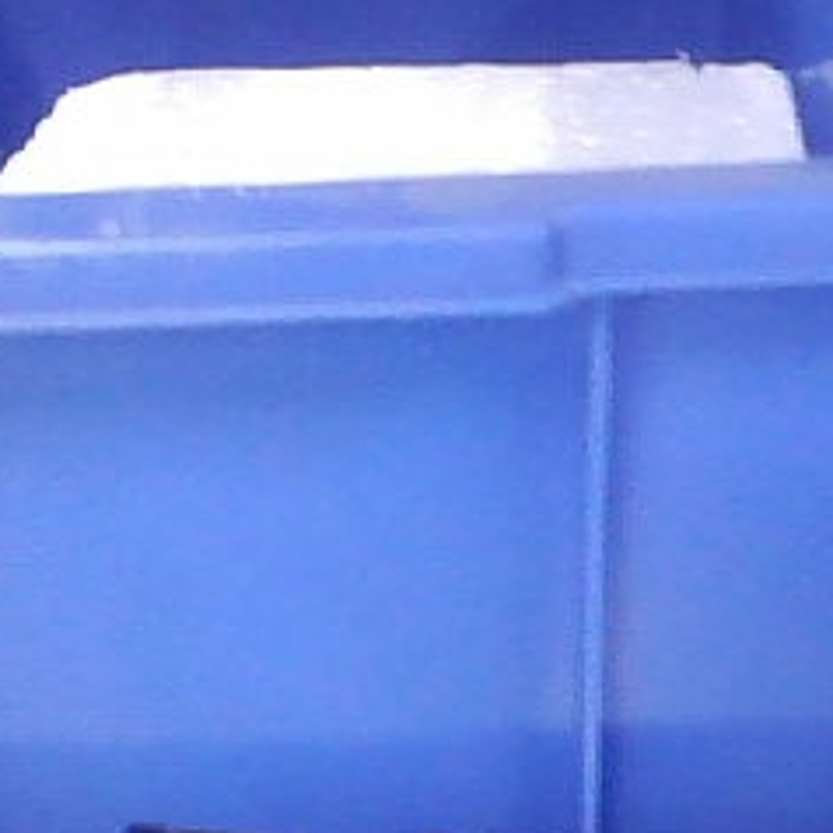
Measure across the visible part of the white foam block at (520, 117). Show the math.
True span: about 23.3 cm
Edge pixels: (34, 134), (794, 109)
Apparent span = sqrt((794 - 34)^2 + (134 - 109)^2) = 760 px
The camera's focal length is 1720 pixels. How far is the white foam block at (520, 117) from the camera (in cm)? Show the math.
Distance = focal length * true span / apparent span = 1720 * 23.3 / 760 = 52.7 cm
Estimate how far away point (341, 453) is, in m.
0.31
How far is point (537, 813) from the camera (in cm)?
35.9
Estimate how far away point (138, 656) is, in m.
0.34
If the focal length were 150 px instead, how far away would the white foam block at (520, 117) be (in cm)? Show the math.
Distance = focal length * true span / apparent span = 150 * 23.3 / 760 = 4.6 cm
